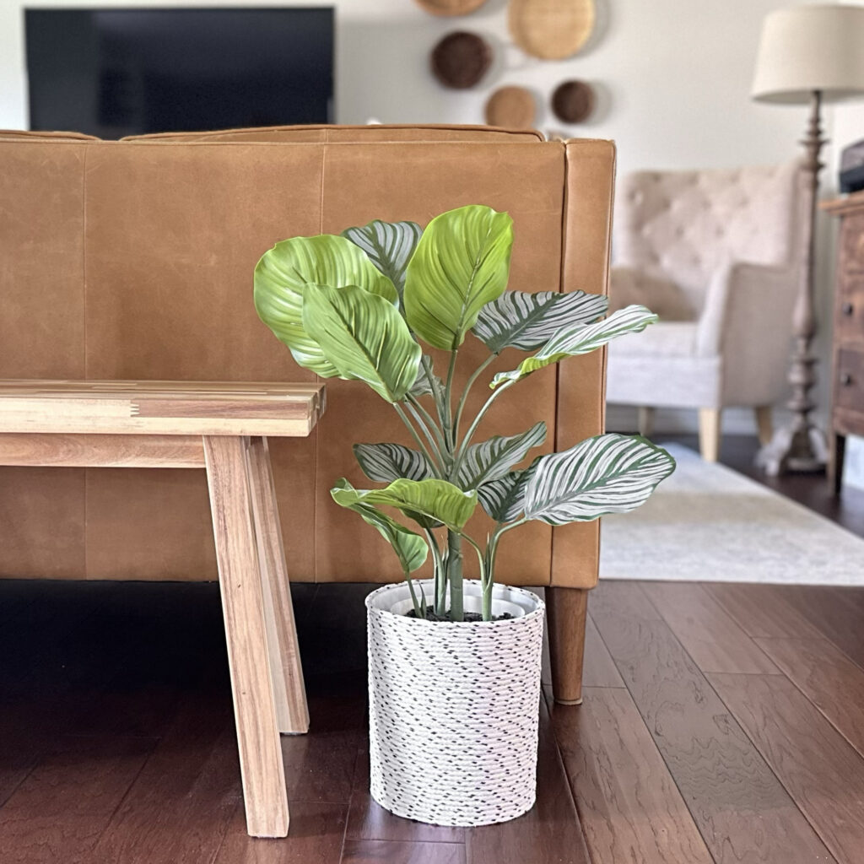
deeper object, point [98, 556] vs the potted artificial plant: point [98, 556]
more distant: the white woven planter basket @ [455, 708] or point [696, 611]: point [696, 611]
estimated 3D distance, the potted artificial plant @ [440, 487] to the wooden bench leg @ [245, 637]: 0.28 meters
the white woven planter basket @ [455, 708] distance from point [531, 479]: 0.26 meters
